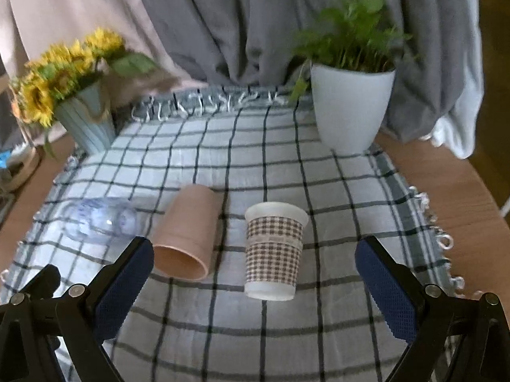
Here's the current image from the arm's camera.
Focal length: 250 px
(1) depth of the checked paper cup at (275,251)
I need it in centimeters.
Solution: 23.0 centimeters
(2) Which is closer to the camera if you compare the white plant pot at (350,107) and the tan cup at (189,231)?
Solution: the tan cup
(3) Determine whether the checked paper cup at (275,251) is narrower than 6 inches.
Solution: yes
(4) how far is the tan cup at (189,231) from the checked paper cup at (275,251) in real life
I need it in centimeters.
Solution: 9.3 centimeters
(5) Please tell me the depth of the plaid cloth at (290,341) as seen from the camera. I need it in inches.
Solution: 8.0 inches
